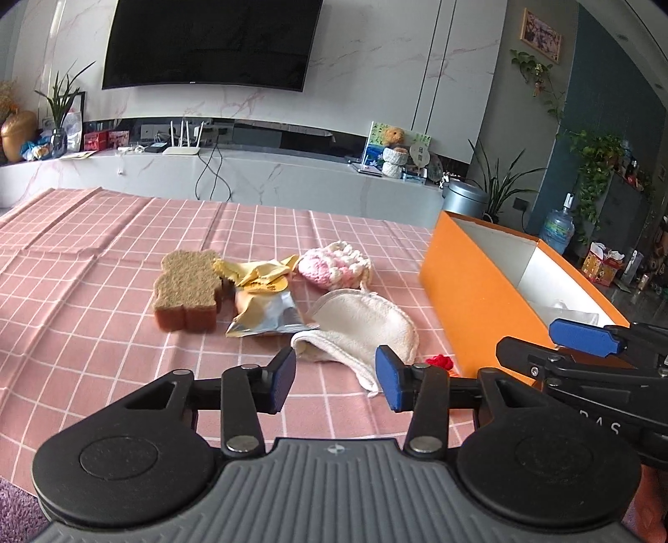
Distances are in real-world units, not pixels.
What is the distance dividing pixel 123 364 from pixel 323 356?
0.649ft

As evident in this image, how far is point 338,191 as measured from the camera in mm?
1625

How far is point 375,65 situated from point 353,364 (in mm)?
1791

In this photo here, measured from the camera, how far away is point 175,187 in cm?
144.0

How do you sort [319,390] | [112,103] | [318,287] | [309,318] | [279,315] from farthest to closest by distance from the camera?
[112,103] → [318,287] → [309,318] → [279,315] → [319,390]

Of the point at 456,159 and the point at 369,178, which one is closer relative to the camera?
the point at 369,178

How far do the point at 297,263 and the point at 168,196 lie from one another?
54.83 inches

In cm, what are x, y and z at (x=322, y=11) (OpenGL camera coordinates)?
(-8.2, 148.5, -126.6)

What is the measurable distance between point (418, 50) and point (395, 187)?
899 millimetres

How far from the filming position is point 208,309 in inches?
11.18

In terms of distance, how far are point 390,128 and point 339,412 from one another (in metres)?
1.756

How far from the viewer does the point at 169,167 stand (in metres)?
1.376

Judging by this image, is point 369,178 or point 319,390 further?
point 369,178

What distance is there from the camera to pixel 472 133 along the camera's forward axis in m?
1.778

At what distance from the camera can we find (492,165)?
193.1 cm

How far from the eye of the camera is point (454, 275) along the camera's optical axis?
377 millimetres

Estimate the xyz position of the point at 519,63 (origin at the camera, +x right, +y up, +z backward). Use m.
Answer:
(1.287, 1.511, -1.522)

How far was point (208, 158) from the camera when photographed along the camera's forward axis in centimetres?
140.0

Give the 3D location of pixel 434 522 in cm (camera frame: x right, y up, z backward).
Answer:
(1.7, -4.4, -4.1)

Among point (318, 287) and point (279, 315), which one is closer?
point (279, 315)

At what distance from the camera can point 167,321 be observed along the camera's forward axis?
0.275 metres

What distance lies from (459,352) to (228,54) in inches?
67.09

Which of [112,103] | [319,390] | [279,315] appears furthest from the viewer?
[112,103]
